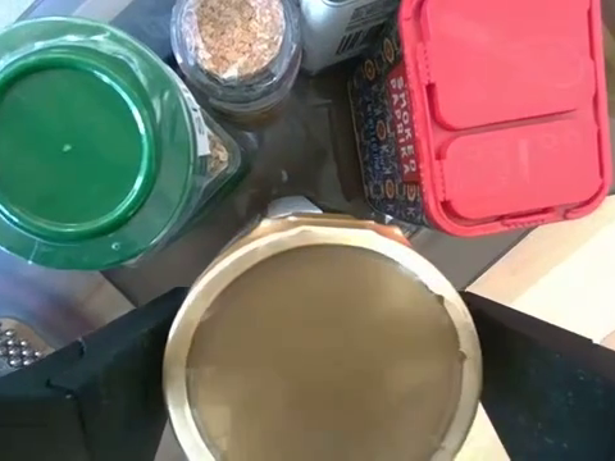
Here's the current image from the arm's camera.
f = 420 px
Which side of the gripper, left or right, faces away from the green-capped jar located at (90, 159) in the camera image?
right
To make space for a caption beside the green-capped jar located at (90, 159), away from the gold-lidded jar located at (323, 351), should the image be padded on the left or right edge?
left
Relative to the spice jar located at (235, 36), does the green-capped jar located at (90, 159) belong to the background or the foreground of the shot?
the foreground
